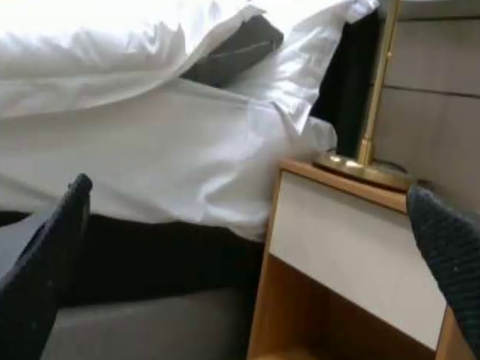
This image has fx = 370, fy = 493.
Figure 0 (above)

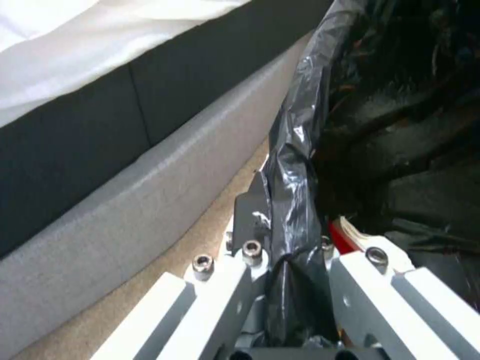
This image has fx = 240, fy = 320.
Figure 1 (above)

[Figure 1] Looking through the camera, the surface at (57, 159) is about 13.3 in away.
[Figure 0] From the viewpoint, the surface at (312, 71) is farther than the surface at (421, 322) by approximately 13.0 in.
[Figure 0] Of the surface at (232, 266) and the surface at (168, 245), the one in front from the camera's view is the surface at (168, 245).
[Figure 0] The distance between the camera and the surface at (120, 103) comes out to 23.2 in.
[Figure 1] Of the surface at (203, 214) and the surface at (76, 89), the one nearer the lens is the surface at (76, 89).
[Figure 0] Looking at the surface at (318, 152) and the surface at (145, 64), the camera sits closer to the surface at (145, 64).
